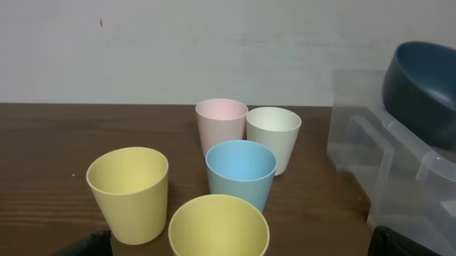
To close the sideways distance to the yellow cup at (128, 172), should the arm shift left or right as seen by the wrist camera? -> left
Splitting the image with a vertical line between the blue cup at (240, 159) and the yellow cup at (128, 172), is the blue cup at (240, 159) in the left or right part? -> right
